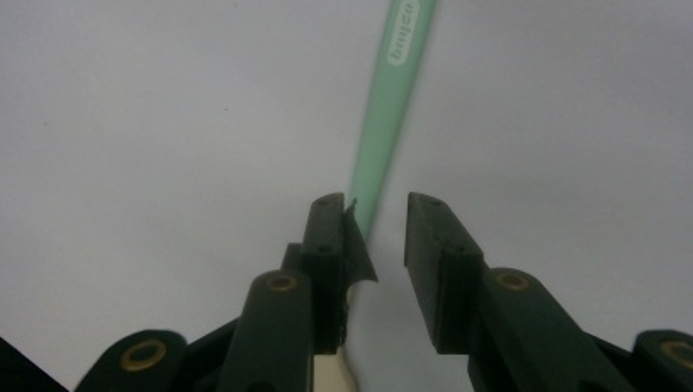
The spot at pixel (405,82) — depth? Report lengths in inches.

Its depth is about 5.3 inches.

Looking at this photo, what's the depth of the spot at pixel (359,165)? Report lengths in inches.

I'd estimate 5.5 inches.

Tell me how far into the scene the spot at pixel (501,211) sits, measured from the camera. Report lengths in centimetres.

Around 13.1 centimetres.

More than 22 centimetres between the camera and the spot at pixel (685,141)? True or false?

False.

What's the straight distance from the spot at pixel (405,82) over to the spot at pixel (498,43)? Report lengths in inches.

1.4 inches or so.

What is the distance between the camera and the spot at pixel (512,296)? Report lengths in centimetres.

It's about 6.5 centimetres away.

